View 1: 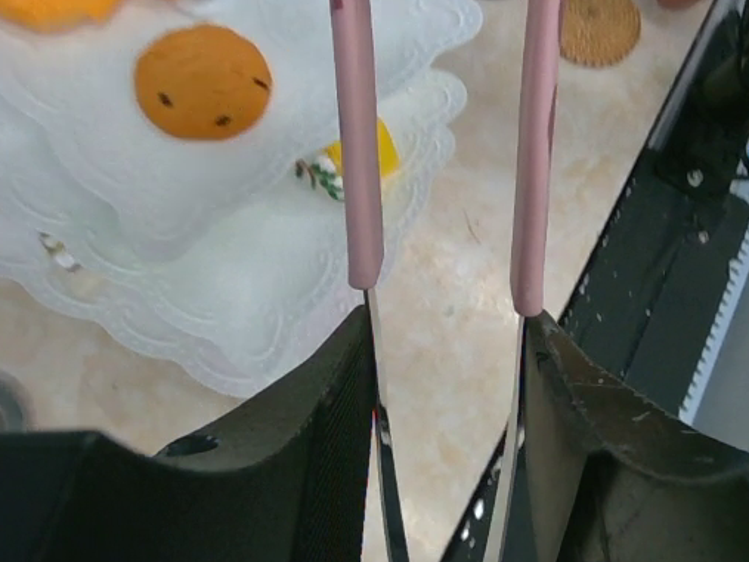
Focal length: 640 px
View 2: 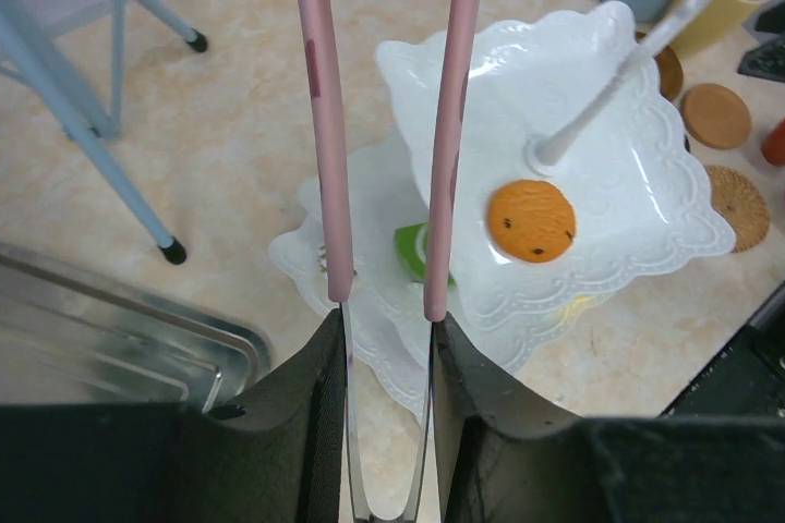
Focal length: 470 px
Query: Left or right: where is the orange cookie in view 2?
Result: Right.
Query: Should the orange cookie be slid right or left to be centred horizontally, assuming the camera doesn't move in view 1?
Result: Right.
